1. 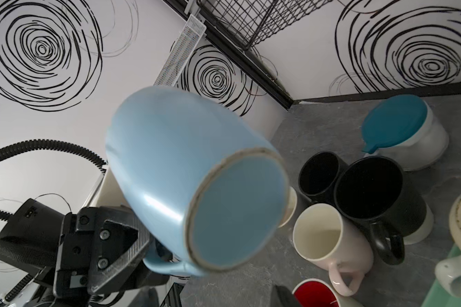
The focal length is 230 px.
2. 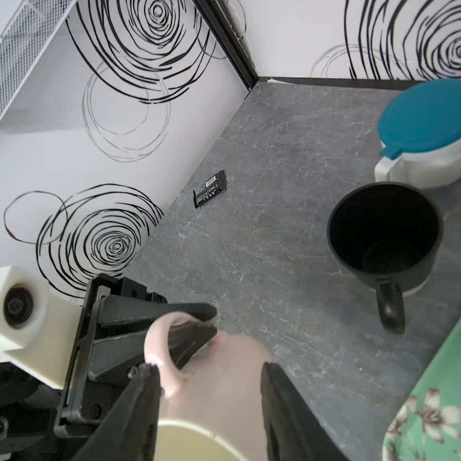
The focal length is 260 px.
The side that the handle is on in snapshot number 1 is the right.
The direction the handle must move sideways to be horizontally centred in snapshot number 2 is left.
